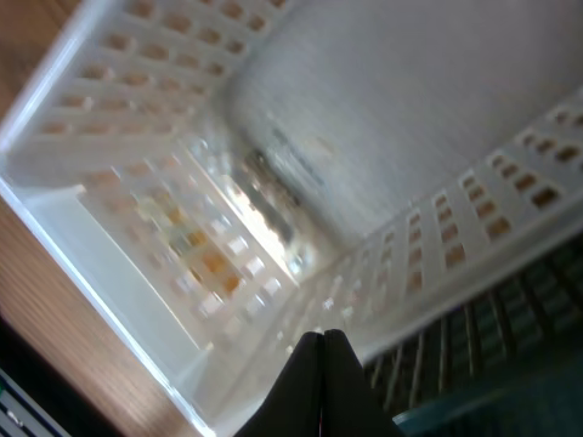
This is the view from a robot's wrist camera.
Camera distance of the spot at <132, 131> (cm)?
17.7 centimetres

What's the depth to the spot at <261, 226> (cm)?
21.0 centimetres

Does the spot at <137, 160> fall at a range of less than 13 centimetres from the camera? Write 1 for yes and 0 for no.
0

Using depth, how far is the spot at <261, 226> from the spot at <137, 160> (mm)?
67 millimetres

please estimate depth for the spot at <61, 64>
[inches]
4.7 inches

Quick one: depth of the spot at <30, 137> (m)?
0.135 metres

